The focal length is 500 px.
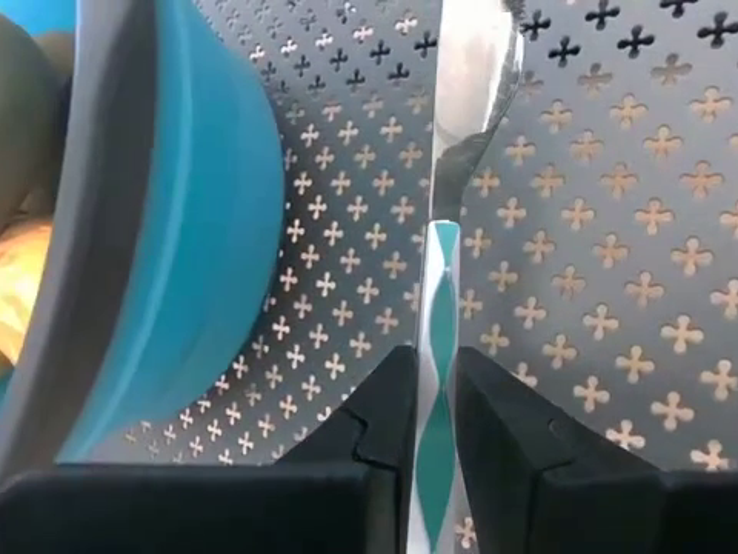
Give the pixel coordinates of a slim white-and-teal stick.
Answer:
(438, 331)

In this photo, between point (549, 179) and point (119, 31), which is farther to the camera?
point (549, 179)

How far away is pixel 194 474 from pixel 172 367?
0.319 feet

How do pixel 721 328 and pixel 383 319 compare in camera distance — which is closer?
pixel 721 328

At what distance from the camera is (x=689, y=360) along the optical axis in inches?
3.72

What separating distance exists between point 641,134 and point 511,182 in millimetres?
30

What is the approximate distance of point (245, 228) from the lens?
132 millimetres

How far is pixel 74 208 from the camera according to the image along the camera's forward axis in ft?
0.255

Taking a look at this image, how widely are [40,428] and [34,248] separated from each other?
0.064 metres

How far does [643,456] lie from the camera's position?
9.7 centimetres

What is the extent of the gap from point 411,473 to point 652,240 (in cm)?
6.8

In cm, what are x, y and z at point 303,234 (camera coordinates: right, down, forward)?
(-2.0, -1.3, 15.5)

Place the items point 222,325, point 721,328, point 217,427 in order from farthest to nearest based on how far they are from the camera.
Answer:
point 217,427
point 222,325
point 721,328

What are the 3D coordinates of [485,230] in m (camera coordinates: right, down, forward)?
(0.029, -0.012, 0.122)

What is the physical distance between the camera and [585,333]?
10.7cm

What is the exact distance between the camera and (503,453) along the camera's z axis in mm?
70

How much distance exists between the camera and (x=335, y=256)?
14.8 cm

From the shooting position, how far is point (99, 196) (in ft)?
0.260
